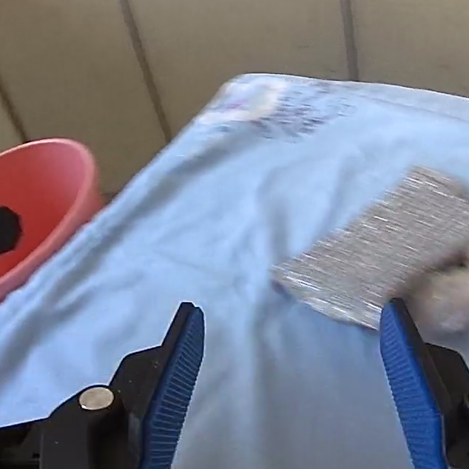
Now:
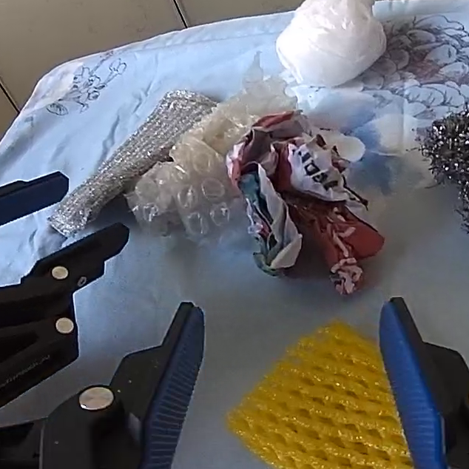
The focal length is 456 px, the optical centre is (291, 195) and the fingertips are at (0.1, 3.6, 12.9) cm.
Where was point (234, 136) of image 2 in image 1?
out of view
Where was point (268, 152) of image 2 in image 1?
out of view
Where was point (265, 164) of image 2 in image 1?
out of view
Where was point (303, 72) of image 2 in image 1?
out of view
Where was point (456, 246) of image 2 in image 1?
out of view
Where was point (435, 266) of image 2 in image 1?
out of view
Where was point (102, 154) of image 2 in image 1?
[332, 210]
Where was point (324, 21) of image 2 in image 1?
out of view
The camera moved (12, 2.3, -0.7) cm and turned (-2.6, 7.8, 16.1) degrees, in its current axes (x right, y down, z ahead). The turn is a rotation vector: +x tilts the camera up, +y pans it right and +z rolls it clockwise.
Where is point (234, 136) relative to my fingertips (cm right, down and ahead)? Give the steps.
Same point in image 1: out of view, so can't triangulate
Depth by eye ≈ 21.4 cm
Right of the camera = (x - centre x) · depth / focal length = (234 - 291) · 21.4 / 456 = -2.7 cm
Down from the camera = (y - centre y) · depth / focal length = (136 - 195) · 21.4 / 456 = -2.8 cm
From the fingertips = (right, down, depth) - fingertips = (-2.7, -2.8, 21.4) - (0.1, 3.6, 12.9) = (-2.8, -6.4, 8.5) cm
Between the fingers? no
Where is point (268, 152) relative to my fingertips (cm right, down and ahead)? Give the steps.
Same point in image 1: out of view, so can't triangulate
Depth by eye ≈ 17.7 cm
Right of the camera = (x - centre x) · depth / focal length = (268 - 291) · 17.7 / 456 = -0.9 cm
Down from the camera = (y - centre y) · depth / focal length = (152 - 195) · 17.7 / 456 = -1.7 cm
From the fingertips = (right, down, depth) - fingertips = (-0.9, -1.7, 17.7) - (0.1, 3.6, 12.9) = (-1.0, -5.3, 4.8) cm
Between the fingers? no
